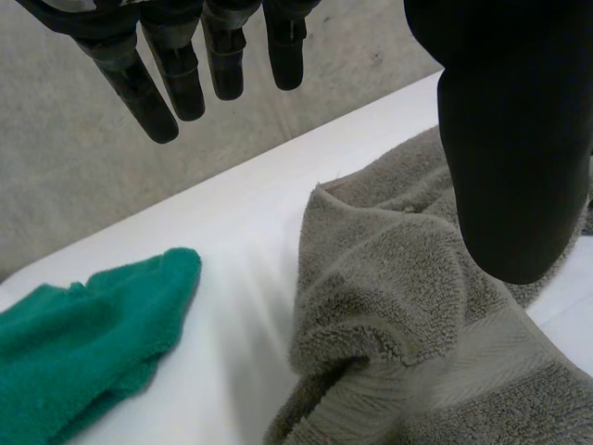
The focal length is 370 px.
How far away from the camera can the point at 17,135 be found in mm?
541

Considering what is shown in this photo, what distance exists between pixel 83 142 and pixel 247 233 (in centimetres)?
34.5

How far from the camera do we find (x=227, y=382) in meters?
0.262

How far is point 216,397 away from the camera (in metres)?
0.255

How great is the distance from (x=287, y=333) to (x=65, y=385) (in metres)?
0.157

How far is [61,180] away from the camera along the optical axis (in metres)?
0.585

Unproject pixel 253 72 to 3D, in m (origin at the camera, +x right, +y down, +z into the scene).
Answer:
(-0.075, -0.261, 0.619)

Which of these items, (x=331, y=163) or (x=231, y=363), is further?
(x=331, y=163)

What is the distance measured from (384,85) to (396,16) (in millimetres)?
120

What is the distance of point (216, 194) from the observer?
0.584m

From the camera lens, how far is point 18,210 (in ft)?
1.913

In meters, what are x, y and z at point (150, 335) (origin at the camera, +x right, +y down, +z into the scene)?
(-0.118, 0.088, 0.290)

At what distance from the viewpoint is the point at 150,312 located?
0.305m

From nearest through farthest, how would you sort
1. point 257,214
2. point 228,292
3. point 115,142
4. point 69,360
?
point 69,360 → point 228,292 → point 257,214 → point 115,142

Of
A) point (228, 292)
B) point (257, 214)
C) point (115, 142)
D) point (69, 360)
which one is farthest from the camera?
point (115, 142)

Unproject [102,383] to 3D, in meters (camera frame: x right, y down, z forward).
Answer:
(-0.138, 0.111, 0.254)

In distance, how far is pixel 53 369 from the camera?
25.0cm

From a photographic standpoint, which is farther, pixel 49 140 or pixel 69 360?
pixel 49 140

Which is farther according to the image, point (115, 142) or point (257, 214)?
point (115, 142)

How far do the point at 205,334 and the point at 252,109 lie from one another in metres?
0.447

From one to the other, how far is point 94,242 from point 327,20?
1.796ft

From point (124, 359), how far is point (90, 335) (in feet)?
0.132

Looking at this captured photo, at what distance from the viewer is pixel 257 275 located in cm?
35.5
